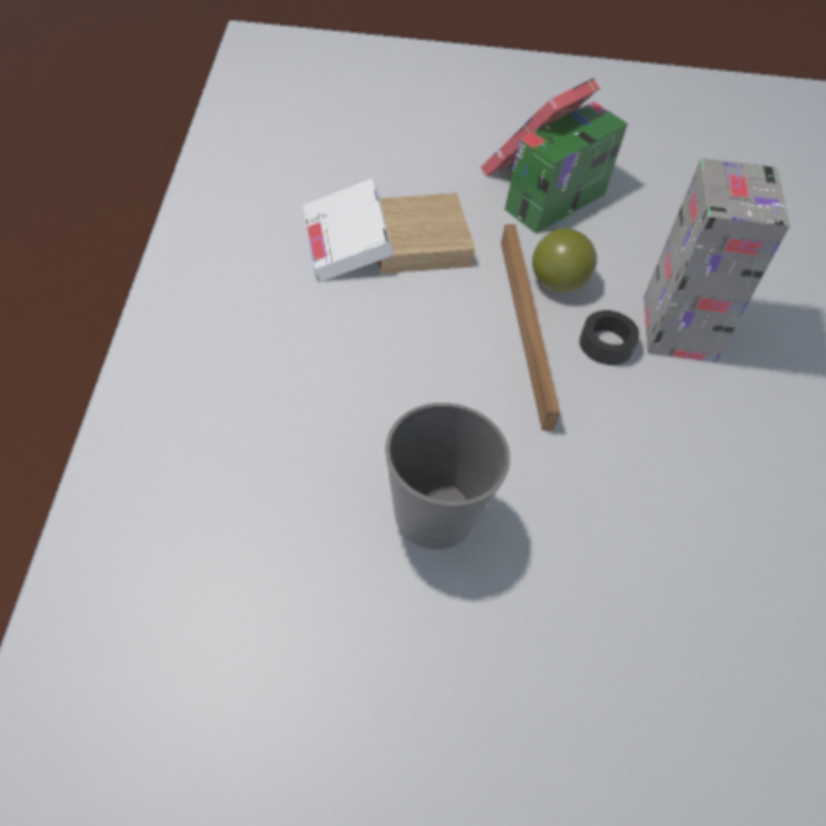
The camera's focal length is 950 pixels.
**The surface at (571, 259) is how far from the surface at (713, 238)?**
5.2 inches

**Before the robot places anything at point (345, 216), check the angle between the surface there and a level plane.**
22°

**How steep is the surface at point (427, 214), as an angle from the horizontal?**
0°

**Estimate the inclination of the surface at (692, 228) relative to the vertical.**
0°

